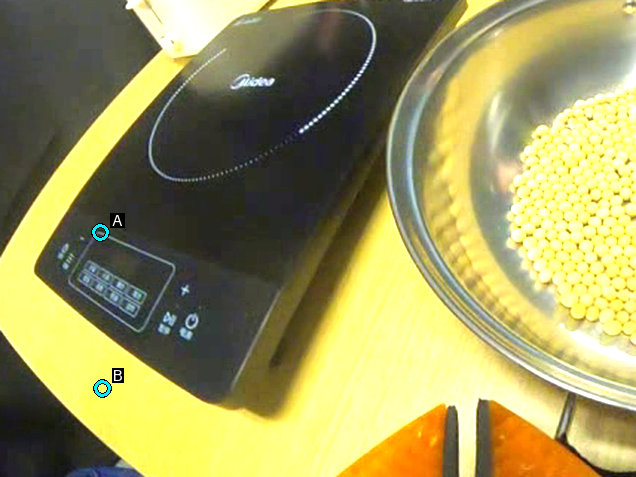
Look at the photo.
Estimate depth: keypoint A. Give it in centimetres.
Roughly 31.1 cm from the viewpoint.
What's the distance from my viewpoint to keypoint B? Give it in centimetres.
Depth: 31.2 cm.
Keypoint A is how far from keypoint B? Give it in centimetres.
I'd say 12.4 cm.
